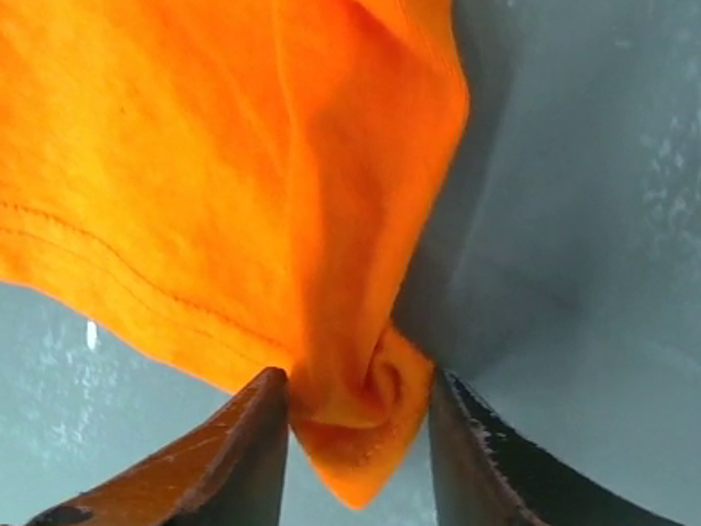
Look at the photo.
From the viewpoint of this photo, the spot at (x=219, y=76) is 5 inches away.
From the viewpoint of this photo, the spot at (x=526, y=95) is 5 inches away.
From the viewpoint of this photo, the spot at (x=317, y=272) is 5 inches away.
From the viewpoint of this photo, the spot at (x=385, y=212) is 5 inches away.
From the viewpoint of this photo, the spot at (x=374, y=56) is 5 inches away.
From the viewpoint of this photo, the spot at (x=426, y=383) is 6 inches away.
